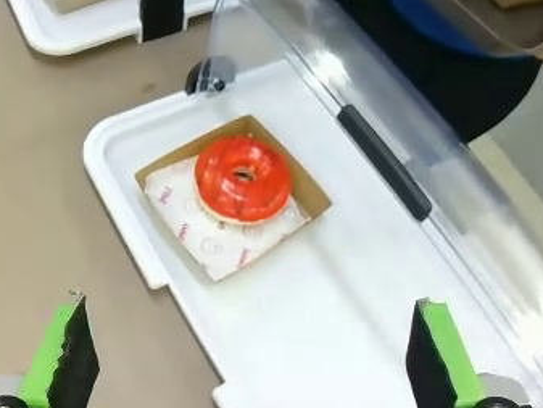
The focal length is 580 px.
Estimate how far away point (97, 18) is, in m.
0.671
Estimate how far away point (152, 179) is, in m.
0.550
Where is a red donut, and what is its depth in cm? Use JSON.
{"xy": [244, 181], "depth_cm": 53.6}
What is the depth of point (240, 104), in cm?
62.6
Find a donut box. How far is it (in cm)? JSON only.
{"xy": [223, 247], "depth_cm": 52.9}
